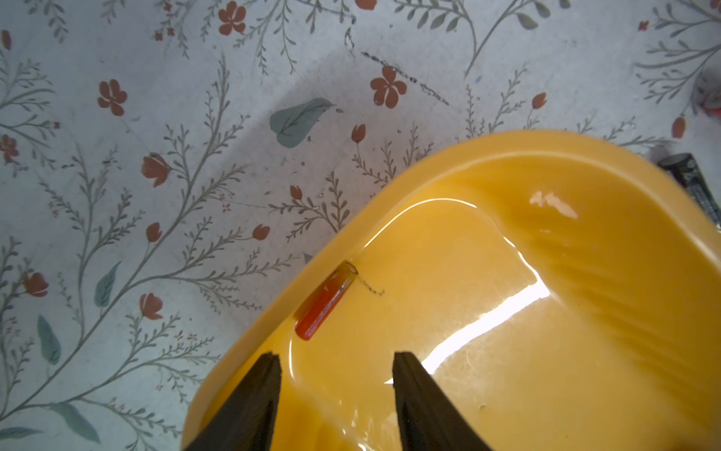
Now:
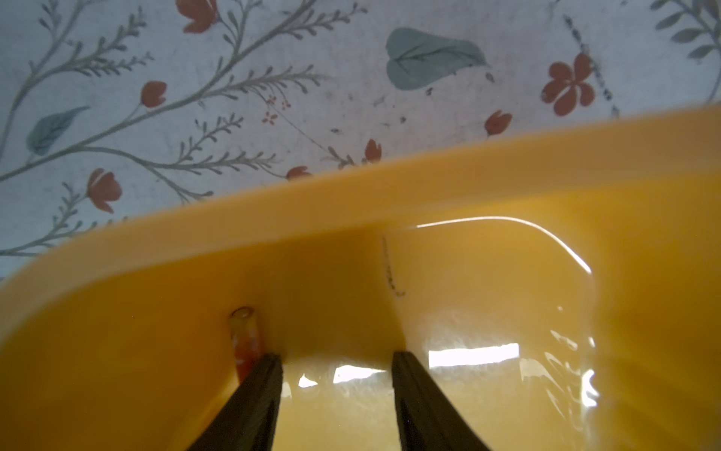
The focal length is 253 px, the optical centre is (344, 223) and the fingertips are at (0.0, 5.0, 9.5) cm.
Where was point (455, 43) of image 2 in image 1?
[309, 103]
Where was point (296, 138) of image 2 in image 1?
[247, 210]
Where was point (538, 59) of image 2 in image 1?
[361, 84]
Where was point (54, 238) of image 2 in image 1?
[135, 353]
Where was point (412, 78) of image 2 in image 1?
[295, 137]
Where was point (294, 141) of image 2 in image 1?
[247, 212]
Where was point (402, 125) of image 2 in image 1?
[304, 167]
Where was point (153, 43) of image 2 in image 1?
[140, 203]
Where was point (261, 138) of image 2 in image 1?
[227, 221]
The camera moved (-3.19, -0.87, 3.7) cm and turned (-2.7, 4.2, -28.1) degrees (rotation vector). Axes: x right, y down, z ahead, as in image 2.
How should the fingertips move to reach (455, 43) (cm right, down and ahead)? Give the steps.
Same point in image 1: (309, 103)
Lens distortion: small
Corrected for the turn = (309, 103) rotated by (2.7, -4.2, 28.1) degrees = (355, 81)
Disparity in x = 355 − 455 = -100 px
Pixels from centre = 355 − 344 = 11 px
Depth = (focal length × move right − pixels from centre × move ahead) ÷ disparity = (253 × (-3.19) − 11 × 3.7) ÷ (-100) = (-807.07 − 40.7) ÷ (-100) = -847.77 ÷ (-100) = 8.5 cm
Right of the camera ≈ 3.8 cm
Down from the camera ≈ -5.6 cm
From the fingertips = (right, down, depth) − fingertips = (3.8, -5.6, 8.5) − (0.0, 5.0, 9.5) = (3.8, -10.6, -1.0) cm
Between the fingers? no
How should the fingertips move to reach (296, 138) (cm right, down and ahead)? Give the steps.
Same point in image 1: (247, 210)
Lens distortion: small
Corrected for the turn = (247, 210) rotated by (2.7, -4.2, 28.1) degrees = (246, 147)
Disparity in x = 246 − 296 = -50 px
Pixels from centre = 246 − 344 = -98 px
Depth = (focal length × move right − pixels from centre × move ahead) ÷ disparity = (253 × (-3.19) − (-98) × 3.7) ÷ (-50) = (-807.07 − (-362.6)) ÷ (-50) = -444.47 ÷ (-50) = 8.9 cm
Right of the camera ≈ -1.6 cm
Down from the camera ≈ -2.8 cm
From the fingertips = (right, down, depth) − fingertips = (-1.6, -2.8, 8.9) − (0.0, 5.0, 9.5) = (-1.6, -7.8, -0.6) cm
Between the fingers? no
